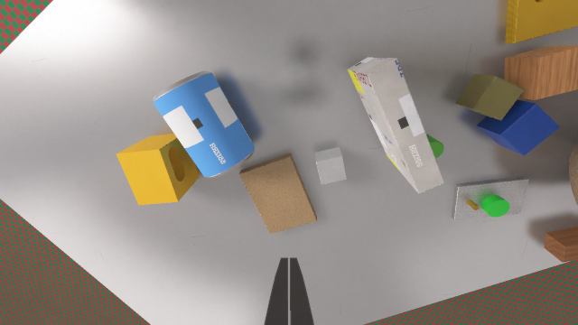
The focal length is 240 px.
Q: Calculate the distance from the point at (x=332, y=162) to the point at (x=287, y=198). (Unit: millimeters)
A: 92
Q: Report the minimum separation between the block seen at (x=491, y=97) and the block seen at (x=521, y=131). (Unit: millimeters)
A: 8
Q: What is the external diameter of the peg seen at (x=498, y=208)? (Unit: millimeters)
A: 29
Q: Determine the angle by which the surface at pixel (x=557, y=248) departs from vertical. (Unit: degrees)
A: 0
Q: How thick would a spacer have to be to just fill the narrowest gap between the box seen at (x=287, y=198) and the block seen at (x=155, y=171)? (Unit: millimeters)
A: 67
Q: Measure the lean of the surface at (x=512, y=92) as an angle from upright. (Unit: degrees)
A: 90
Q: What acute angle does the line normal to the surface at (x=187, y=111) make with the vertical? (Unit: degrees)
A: 11
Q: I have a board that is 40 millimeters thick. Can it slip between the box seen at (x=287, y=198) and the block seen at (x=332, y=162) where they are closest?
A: nope
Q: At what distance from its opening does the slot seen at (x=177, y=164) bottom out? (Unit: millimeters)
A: 13
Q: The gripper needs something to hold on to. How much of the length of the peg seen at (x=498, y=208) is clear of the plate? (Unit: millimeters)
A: 13
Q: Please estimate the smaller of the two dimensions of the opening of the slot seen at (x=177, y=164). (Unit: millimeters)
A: 24
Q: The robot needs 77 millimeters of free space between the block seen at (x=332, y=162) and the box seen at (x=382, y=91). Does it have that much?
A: nope
